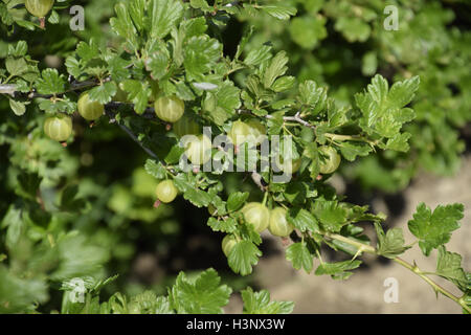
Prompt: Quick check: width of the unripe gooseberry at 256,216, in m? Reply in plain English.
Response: 0.018 metres or so.

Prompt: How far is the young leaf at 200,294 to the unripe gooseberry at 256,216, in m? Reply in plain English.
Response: That's roughly 0.064 metres.

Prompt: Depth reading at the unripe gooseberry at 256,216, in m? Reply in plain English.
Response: The depth is 0.397 metres.

